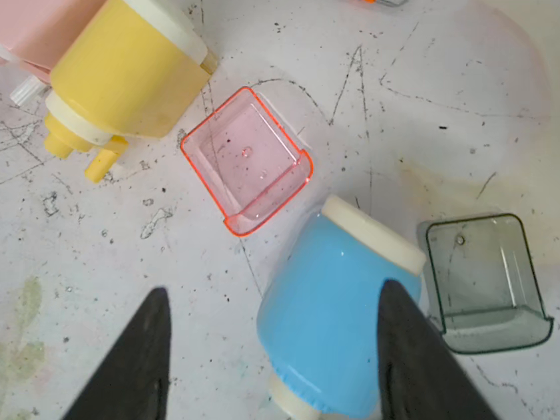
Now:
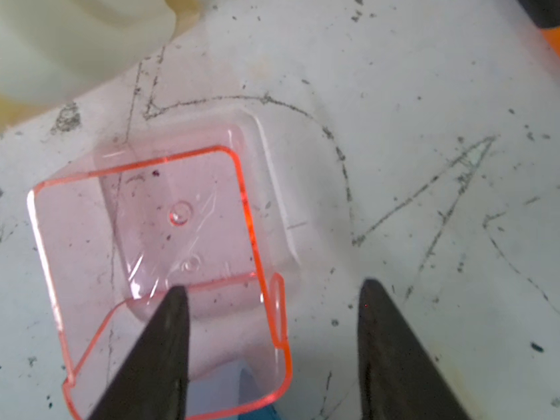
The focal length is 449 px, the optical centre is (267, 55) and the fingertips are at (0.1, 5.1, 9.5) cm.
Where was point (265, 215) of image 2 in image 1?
[284, 133]
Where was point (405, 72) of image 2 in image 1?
[309, 40]
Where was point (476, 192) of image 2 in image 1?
[368, 72]
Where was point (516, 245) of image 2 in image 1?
[400, 85]
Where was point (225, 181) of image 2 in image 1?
[259, 127]
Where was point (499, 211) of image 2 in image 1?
[383, 74]
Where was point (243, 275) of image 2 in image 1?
[289, 167]
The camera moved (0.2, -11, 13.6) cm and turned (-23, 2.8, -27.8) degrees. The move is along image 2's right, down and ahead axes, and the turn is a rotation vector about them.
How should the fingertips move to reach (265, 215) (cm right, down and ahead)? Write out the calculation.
Match in image 1: (284, 133)
Lens distortion: small
Corrected for the turn = (284, 133) rotated by (23, -2.8, 27.8) degrees = (268, -49)
Shift in y = -49 - 215 = -264 px
Pixels from centre = -49 - 55 = -104 px
Depth = (focal length * move down - pixels from centre * move ahead) / shift = (449 * (-11) - (-104) * 13.6) / (-264) = (-4939 - (-1414.4)) / (-264) = -3524.6 / (-264) = 13.4 cm
Right of the camera ~ -0.1 cm
Down from the camera ~ 4.5 cm
From the fingertips = (right, down, depth) - fingertips = (-0.1, 4.5, 13.4) - (0.1, 5.1, 9.5) = (-0.2, -0.6, 3.9) cm
Between the fingers? no
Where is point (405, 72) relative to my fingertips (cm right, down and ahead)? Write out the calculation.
Match in image 1: (309, 40)
Lens distortion: small
Corrected for the turn = (309, 40) rotated by (23, -2.8, 27.8) degrees = (338, -126)
Shift in y = -126 - 72 = -198 px
Pixels from centre = -126 - 55 = -181 px
Depth = (focal length * move down - pixels from centre * move ahead) / shift = (449 * (-11) - (-181) * 13.6) / (-198) = (-4939 - (-2461.6)) / (-198) = -2477.4 / (-198) = 12.5 cm
Right of the camera = (x - centre x) * depth / focal length = (405 - 267) * 12.5 / 449 = 3.8 cm
Down from the camera = (y - centre y) * depth / focal length = (72 - 55) * 12.5 / 449 = 0.5 cm
From the fingertips = (right, down, depth) - fingertips = (3.8, 0.5, 12.5) - (0.1, 5.1, 9.5) = (3.7, -4.6, 3.0) cm
Between the fingers? no
